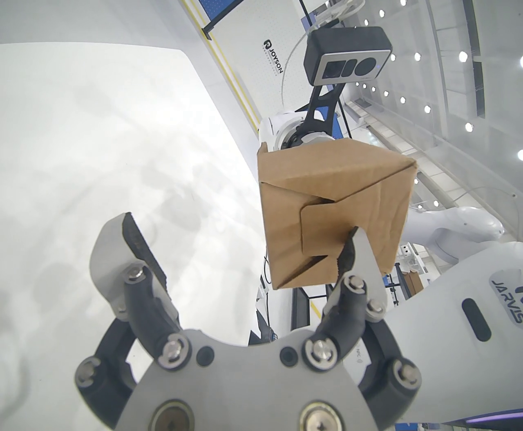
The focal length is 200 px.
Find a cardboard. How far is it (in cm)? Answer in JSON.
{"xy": [318, 190], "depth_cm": 10.1}
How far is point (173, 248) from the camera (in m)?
0.320
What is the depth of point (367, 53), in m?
0.150
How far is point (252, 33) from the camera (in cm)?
226.6
